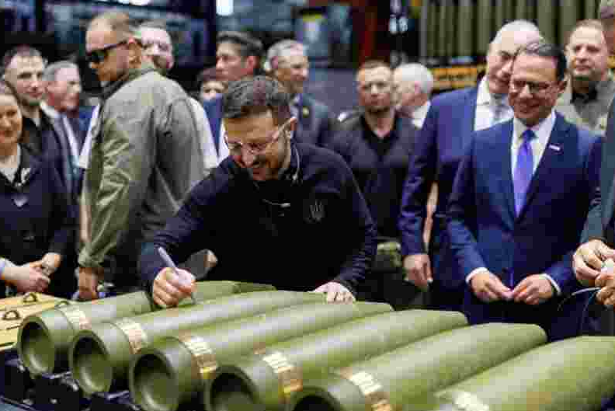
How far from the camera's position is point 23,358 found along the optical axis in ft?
5.37

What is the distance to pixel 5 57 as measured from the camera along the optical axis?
4.77 metres

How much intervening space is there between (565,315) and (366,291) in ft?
3.61

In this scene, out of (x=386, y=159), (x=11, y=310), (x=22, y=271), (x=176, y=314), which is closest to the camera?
(x=176, y=314)

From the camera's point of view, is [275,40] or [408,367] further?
[275,40]

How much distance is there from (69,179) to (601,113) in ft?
8.53

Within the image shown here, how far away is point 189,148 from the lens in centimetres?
333

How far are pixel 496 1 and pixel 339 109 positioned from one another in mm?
1925

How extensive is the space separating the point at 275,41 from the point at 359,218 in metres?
10.6

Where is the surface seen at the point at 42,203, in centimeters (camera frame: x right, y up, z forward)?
(-105, 1, 349)

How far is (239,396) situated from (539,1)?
686 cm

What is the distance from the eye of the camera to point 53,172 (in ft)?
11.8

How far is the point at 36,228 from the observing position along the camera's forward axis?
3.45 meters

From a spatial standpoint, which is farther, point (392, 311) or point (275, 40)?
point (275, 40)

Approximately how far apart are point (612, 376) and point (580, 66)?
8.09ft

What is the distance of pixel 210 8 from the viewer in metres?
14.1

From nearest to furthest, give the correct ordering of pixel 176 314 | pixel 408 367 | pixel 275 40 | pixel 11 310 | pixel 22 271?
pixel 408 367
pixel 176 314
pixel 11 310
pixel 22 271
pixel 275 40

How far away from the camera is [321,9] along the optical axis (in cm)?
971

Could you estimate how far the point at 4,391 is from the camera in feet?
5.58

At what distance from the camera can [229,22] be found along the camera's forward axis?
558 inches

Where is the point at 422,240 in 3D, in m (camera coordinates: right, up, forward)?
(0.43, -0.13, 3.26)

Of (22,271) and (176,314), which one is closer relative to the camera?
(176,314)

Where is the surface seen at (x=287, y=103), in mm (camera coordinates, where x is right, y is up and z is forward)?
(-50, 259, 2215)
